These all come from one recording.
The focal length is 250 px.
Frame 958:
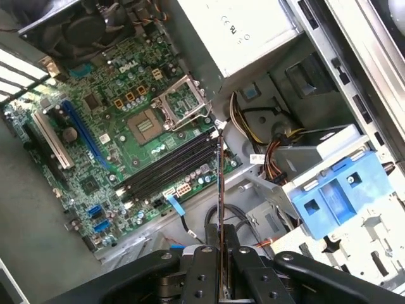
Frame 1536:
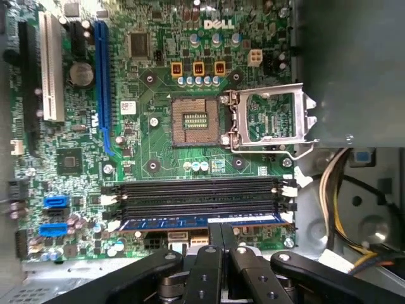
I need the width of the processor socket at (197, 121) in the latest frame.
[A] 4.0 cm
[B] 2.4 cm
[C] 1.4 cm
A
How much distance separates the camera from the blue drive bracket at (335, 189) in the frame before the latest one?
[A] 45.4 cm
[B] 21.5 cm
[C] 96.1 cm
B
